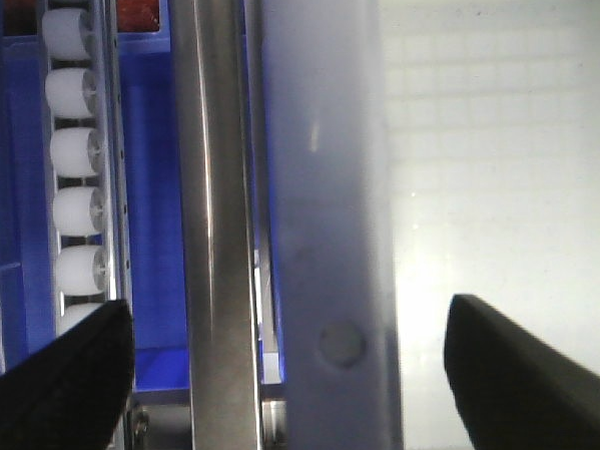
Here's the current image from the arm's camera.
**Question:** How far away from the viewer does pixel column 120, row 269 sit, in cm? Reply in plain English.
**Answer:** 29.5 centimetres.

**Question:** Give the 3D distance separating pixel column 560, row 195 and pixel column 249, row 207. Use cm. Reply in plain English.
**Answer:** Roughly 18.0 centimetres.

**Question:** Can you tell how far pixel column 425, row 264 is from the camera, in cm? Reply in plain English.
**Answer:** Its depth is about 29.2 centimetres.

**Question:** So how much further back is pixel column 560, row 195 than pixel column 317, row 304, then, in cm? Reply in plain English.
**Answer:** 22.4 centimetres.

